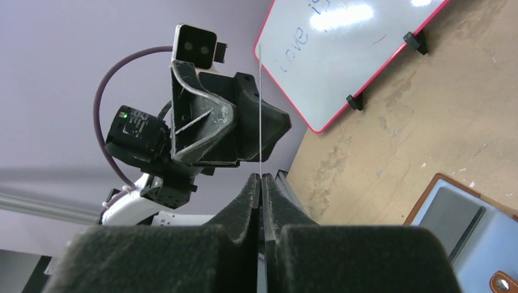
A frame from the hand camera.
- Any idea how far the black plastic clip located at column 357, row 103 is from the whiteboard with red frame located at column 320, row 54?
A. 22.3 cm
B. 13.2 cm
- B.
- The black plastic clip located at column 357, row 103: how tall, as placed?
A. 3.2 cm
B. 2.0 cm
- A.
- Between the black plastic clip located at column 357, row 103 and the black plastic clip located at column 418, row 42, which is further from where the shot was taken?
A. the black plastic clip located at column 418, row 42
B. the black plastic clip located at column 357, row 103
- B.
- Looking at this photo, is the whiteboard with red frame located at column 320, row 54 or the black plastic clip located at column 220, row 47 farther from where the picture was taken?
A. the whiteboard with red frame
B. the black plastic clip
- A.
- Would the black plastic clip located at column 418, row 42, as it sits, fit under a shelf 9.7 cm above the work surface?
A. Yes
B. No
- A.
